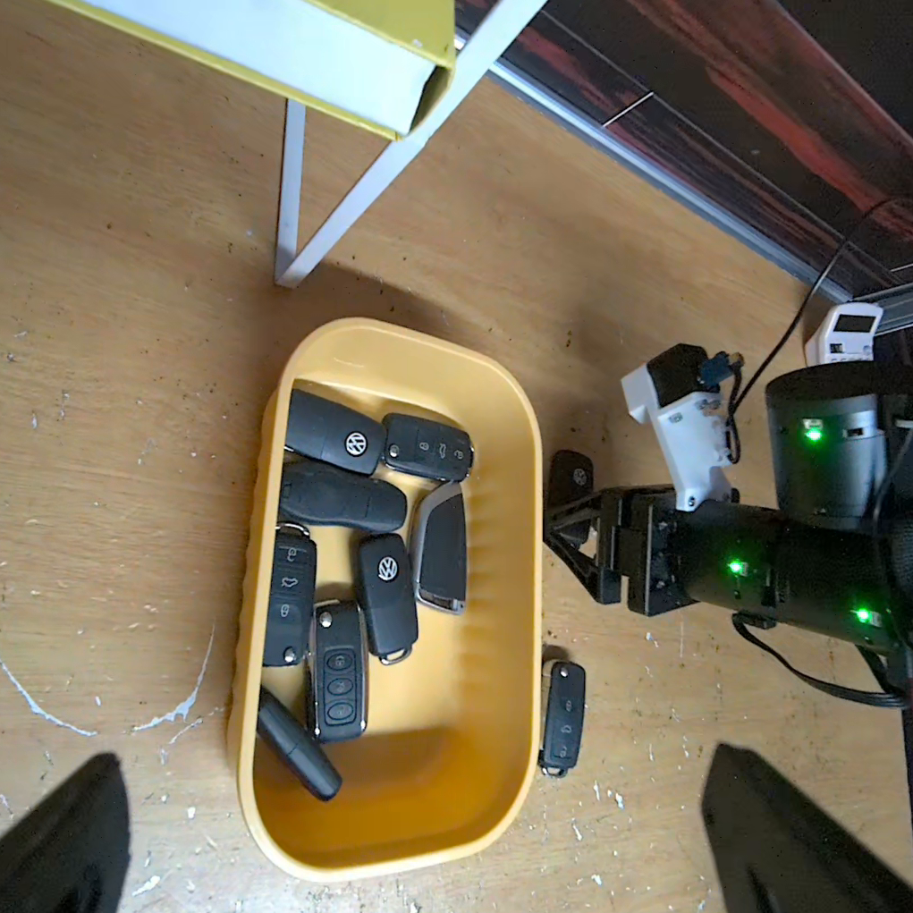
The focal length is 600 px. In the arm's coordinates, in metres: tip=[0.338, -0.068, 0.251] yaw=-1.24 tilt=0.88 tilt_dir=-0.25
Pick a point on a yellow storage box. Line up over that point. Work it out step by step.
Yellow storage box: at (531, 547)
Going straight down, the gripper lands at: (138, 653)
Error right in the picture ≈ 0.201 m
Error up in the picture ≈ 0.050 m
Picture right, in the arm's axes = (cos(yaw), sin(yaw)) = (cos(-1.24), sin(-1.24)) = (0.325, -0.946)
Picture up, in the arm's axes = (-sin(yaw), cos(yaw)) = (0.946, 0.325)
Move = error right × picture right + error up × picture up = 0.201 × (0.325, -0.946) + 0.050 × (0.946, 0.325) = (0.113, -0.174) m
Goal = tip + move = (0.338, -0.068) + (0.113, -0.174) = (0.451, -0.242) m
Distance to move = √(0.113² + (-0.174)²) = 0.207 m
Lined up already (within 0.02 m)? 0.207 ≥ 0.02, so no
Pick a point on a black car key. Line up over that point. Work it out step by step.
Black car key: at (571, 473)
Going straight down, the gripper lands at: (138, 653)
Error right in the picture ≈ 0.293 m
Error up in the picture ≈ 0.108 m
Picture right, in the arm's axes = (cos(yaw), sin(yaw)) = (cos(-1.24), sin(-1.24)) = (0.325, -0.946)
Picture up, in the arm's axes = (-sin(yaw), cos(yaw)) = (0.946, 0.325)
Move = error right × picture right + error up × picture up = 0.293 × (0.325, -0.946) + 0.108 × (0.946, 0.325) = (0.197, -0.242) m
Goal = tip + move = (0.338, -0.068) + (0.197, -0.242) = (0.535, -0.310) m
Distance to move = √(0.197² + (-0.242)²) = 0.312 m
Lined up already (within 0.02 m)? 0.312 ≥ 0.02, so no
